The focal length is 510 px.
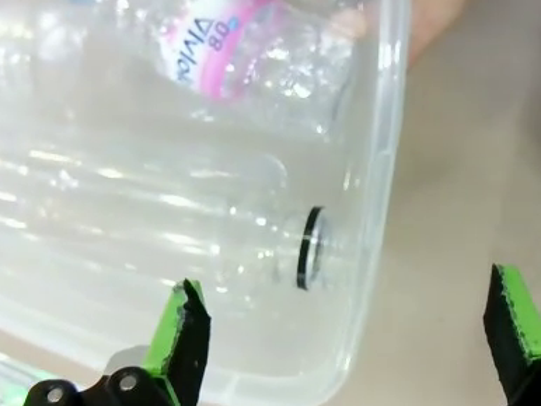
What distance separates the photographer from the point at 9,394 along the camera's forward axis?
727mm

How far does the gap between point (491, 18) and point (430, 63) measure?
54 millimetres

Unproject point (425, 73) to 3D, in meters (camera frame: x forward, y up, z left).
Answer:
(0.333, 0.090, -0.107)

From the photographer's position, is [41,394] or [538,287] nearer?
[41,394]

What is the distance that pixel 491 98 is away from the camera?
0.327m

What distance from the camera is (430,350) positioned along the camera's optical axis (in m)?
0.389

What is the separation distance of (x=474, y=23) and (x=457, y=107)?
0.200 feet

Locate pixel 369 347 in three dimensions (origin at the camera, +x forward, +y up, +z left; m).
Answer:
(0.401, -0.120, -0.079)

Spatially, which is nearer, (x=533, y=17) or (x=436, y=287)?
(x=533, y=17)

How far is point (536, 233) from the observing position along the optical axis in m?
0.344

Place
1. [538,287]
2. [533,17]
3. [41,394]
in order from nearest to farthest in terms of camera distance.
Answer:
[41,394] → [533,17] → [538,287]

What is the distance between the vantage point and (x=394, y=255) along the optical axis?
374mm

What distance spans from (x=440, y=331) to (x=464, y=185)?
12.1 cm

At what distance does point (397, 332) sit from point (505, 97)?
0.659ft

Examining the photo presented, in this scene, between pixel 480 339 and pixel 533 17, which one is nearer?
pixel 533 17

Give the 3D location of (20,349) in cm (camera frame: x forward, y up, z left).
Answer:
(50.5, -16.4, 28.0)

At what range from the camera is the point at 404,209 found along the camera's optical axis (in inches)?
14.29

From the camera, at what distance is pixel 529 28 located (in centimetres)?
30.7

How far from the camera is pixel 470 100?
1.085 ft

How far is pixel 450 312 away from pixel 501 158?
128mm

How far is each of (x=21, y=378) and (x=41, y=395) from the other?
75.6 cm

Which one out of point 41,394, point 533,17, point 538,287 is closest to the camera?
point 41,394

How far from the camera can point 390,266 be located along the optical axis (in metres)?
0.377
